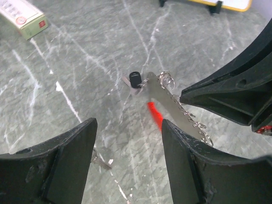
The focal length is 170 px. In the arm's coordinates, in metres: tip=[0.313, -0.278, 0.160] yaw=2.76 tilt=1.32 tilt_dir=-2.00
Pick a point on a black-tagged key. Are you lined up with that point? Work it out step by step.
Black-tagged key: pixel (135, 79)
Going straight down, the gripper lands at: (122, 151)
Gap right in the picture ≈ 0.019 m
Gap up in the picture ≈ 0.136 m
Picture right, in the arm's axes = (cos(yaw), sin(yaw)) = (cos(2.76), sin(2.76)) = (-0.928, 0.372)
Picture up, in the arm's axes = (-sin(yaw), cos(yaw)) = (-0.372, -0.928)
Move = gap right × picture right + gap up × picture up = 0.019 × (-0.928, 0.372) + 0.136 × (-0.372, -0.928) = (-0.068, -0.119) m
New position = tip + move = (0.313, -0.278) + (-0.068, -0.119) = (0.245, -0.397) m
Distance to move = √((-0.068)² + (-0.119)²) = 0.137 m
Lined up (within 0.02 m)? 0.137 ≥ 0.02, so no
